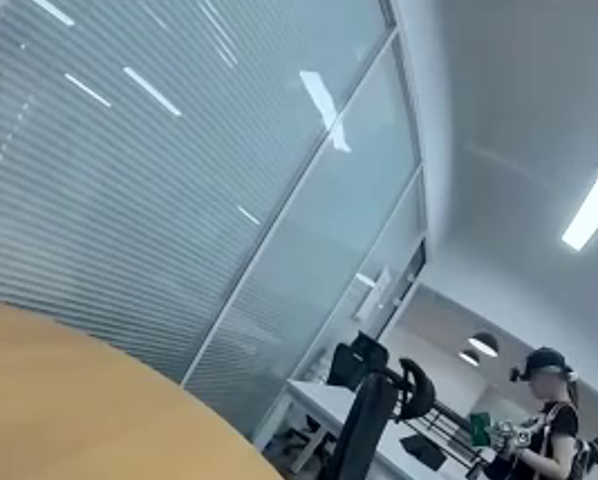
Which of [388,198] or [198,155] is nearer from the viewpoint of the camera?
[198,155]

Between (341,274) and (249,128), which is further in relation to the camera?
(341,274)

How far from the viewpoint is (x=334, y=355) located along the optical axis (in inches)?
100.71

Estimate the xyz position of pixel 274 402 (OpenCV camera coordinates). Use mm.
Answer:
(-152, 1134, 2191)

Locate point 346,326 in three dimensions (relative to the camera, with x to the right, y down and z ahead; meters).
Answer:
(0.395, 0.684, 2.712)

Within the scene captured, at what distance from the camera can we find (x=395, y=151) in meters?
2.104

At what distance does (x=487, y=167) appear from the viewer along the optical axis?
11.584 feet

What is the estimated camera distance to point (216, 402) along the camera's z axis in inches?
61.17

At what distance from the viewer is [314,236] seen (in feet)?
5.616

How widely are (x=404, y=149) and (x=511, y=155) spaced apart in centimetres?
174.3

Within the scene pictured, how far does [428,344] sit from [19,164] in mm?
5050

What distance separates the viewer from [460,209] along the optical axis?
4.189 meters

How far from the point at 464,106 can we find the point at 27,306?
322.5 centimetres

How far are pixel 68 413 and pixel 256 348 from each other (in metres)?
1.339

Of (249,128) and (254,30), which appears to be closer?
(254,30)

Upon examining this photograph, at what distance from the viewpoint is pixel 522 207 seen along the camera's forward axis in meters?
3.593

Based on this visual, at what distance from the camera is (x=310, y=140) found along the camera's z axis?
4.574 ft

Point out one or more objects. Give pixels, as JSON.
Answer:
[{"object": "slatted glass wall", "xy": [104, 108]}]
